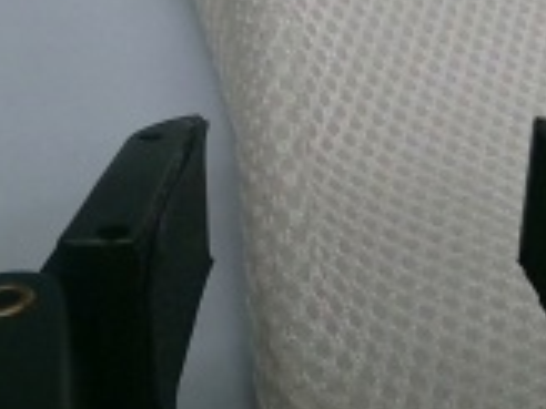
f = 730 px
Distance between the spot at 387,307 and the spot at 437,320 please
[cm] Round it. Answer in JSON. Answer: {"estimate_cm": 1}
How far away from the viewer does the spot at 158,374 sit? [cm] Round it. Answer in JSON. Answer: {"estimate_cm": 8}
Depth of the spot at 141,14 minus depth of the spot at 434,350? [cm] Round it. Answer in JSON. Answer: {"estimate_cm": 3}
Please identify which of the spot at 118,234 and the spot at 437,320 is nearest the camera. Answer in JSON. Answer: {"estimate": "spot at 118,234"}
Depth estimate for the spot at 481,287, please. [cm] Round it. Answer in JSON. Answer: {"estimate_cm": 14}
how far is the spot at 434,350 from the spot at 118,234 in real life
[cm] Round it. Answer in JSON. Answer: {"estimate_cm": 8}
How far away does the spot at 387,307 sit from the point where this was shot? [cm] Round it. Answer in JSON. Answer: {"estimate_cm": 14}
